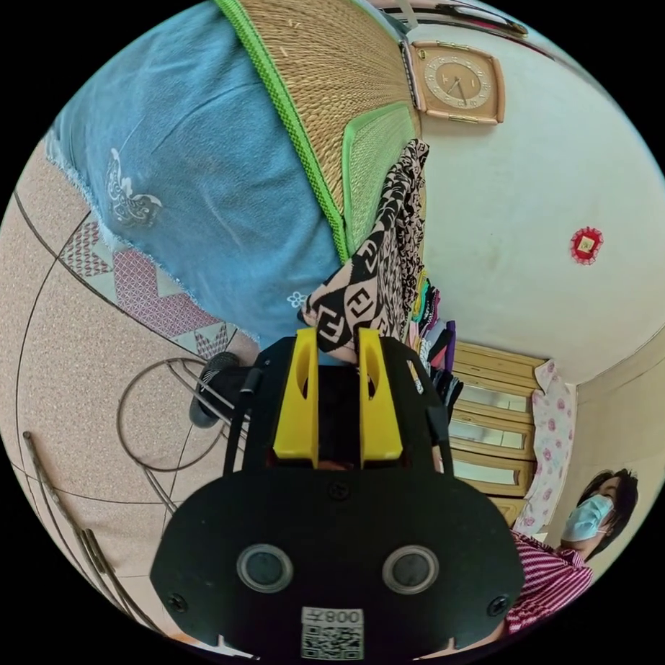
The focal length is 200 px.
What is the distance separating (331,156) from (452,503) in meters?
0.201

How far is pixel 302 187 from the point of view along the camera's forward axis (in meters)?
0.112

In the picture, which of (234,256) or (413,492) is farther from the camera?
(234,256)

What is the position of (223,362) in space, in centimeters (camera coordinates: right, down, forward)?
(-39.0, 10.5, 66.8)

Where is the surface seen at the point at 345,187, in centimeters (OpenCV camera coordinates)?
(0.9, -11.5, 13.9)

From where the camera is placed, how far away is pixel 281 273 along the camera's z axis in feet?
0.584

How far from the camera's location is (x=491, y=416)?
169.4 cm

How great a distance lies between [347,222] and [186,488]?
1.157m

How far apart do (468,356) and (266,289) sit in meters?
2.437

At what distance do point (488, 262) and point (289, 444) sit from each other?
1.625 meters

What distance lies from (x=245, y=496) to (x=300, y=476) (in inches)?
0.69

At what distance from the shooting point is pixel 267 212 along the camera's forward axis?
128 mm

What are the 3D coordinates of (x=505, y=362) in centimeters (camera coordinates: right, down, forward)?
(201.5, 33.9, 184.1)

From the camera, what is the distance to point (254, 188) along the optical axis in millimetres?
110

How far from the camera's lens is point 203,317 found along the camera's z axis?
628mm

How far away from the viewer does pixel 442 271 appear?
54.67 inches

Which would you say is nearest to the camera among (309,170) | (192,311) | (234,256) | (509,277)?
(309,170)

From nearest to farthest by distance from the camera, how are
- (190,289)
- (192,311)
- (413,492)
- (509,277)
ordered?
(413,492)
(190,289)
(192,311)
(509,277)

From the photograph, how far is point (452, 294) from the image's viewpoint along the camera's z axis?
5.098 feet

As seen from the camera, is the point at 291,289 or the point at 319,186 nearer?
the point at 319,186

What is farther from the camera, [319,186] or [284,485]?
[319,186]

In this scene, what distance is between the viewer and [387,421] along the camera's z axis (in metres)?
0.071

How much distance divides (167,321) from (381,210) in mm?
649
